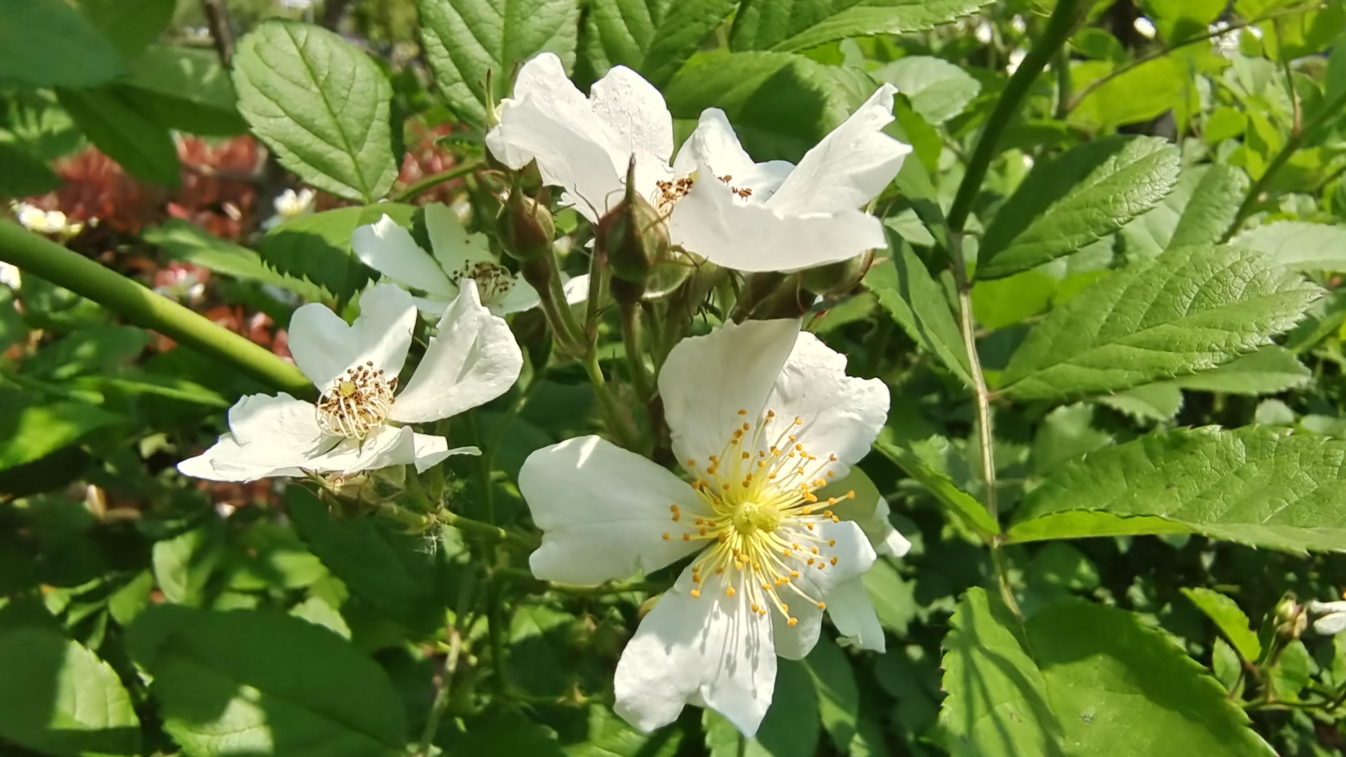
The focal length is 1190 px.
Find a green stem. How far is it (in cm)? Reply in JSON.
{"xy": [635, 350], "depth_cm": 12.1}
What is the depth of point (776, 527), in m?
0.131
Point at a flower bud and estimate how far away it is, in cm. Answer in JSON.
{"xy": [632, 235], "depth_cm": 10.7}
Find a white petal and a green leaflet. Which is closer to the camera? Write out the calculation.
White petal: pixel (766, 232), depth ≈ 10.1 cm
Green leaflet: pixel (1158, 322), depth ≈ 13.9 cm
Compare the depths: 10.1 < 13.9
Closer to the camera: white petal
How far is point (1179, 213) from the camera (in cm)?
19.3
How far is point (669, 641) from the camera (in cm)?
11.7
